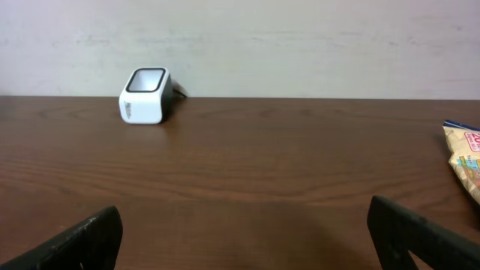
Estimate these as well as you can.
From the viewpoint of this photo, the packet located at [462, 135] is 37.5 centimeters away.
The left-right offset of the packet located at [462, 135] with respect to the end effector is 34.7 centimeters right.
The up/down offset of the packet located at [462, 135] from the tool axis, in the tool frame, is 8.7 centimeters down.
